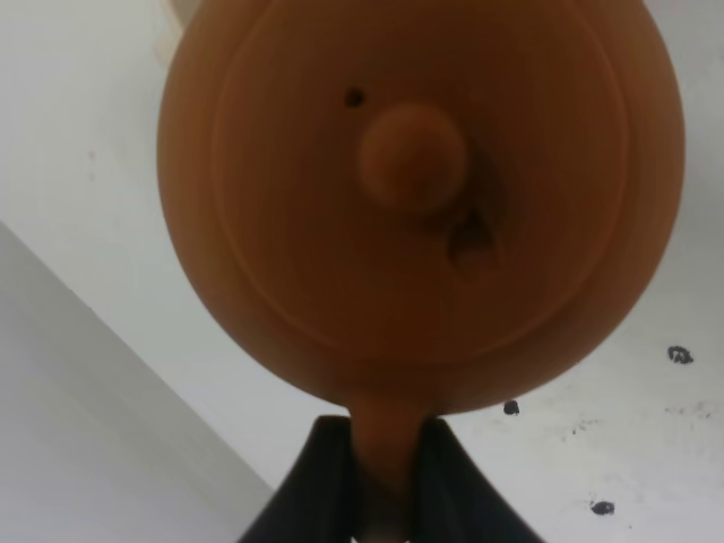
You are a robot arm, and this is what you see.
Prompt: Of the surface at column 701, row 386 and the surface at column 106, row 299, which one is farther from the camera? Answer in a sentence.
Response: In terms of distance to the camera, between the surface at column 106, row 299 and the surface at column 701, row 386 the larger belongs to the surface at column 106, row 299.

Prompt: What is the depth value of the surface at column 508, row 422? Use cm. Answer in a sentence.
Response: The camera is separated from the surface at column 508, row 422 by 26.5 cm.

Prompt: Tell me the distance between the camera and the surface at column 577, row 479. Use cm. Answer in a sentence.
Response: The distance from the camera to the surface at column 577, row 479 is 26.6 cm.

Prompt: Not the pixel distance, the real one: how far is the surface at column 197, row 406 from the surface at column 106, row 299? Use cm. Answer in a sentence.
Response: The surface at column 106, row 299 lies at a distance from the surface at column 197, row 406 of about 8.0 cm.

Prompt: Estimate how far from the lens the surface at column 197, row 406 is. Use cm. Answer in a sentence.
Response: The distance from the camera to the surface at column 197, row 406 is 39.5 cm.

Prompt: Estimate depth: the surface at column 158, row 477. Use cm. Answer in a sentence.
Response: The range from the camera to the surface at column 158, row 477 is 40.8 cm.

